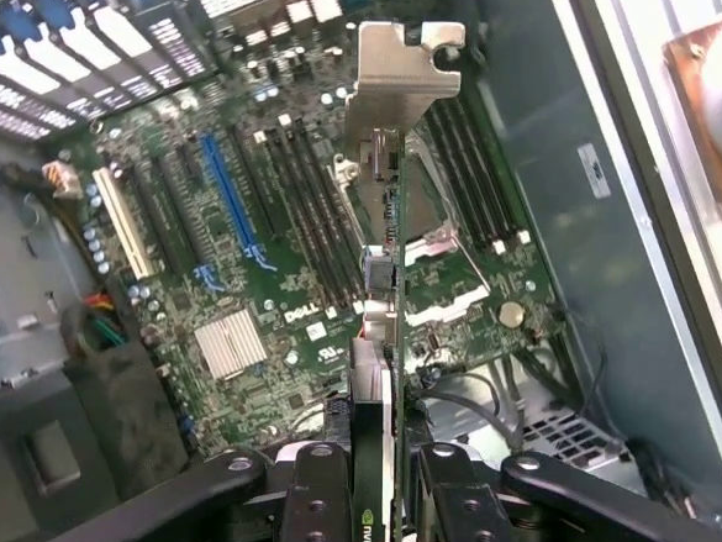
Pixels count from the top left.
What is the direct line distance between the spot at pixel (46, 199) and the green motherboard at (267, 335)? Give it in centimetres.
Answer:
18.6
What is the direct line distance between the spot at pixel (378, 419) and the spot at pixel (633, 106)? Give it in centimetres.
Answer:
19.8
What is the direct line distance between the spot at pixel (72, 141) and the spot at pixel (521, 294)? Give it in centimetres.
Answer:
36.6
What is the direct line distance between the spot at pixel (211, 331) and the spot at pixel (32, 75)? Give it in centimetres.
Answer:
19.8
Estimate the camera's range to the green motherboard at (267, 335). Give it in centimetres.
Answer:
37.5
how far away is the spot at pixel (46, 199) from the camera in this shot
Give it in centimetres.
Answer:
33.8
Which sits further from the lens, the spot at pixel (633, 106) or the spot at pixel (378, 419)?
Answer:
spot at pixel (633, 106)
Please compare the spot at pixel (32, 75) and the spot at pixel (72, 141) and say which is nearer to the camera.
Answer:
spot at pixel (32, 75)
